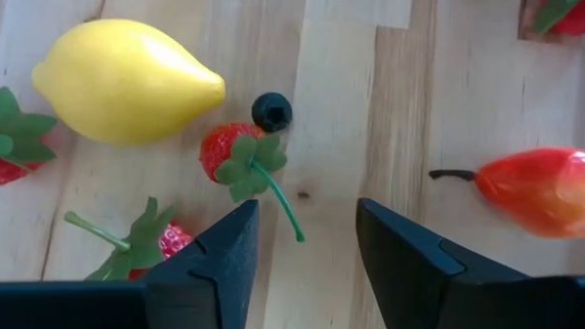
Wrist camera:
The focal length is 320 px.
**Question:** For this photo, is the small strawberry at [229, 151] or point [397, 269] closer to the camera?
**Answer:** Between point [397, 269] and the small strawberry at [229, 151], the nearer to the camera turns out to be point [397, 269].

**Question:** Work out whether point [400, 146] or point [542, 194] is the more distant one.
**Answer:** In this photo, of point [400, 146] and point [542, 194], the more distant one is point [400, 146].

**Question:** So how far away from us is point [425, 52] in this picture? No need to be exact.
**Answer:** Along the camera's viewing axis, point [425, 52] is 131mm out.

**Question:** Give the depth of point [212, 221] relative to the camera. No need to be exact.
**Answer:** The z-distance from the camera to point [212, 221] is 129mm.

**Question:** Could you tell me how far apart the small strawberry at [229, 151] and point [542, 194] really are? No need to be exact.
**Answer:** A string stretched from the small strawberry at [229, 151] to point [542, 194] would measure 104mm.

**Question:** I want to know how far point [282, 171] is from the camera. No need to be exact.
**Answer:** From the lens, point [282, 171] is about 130mm away.

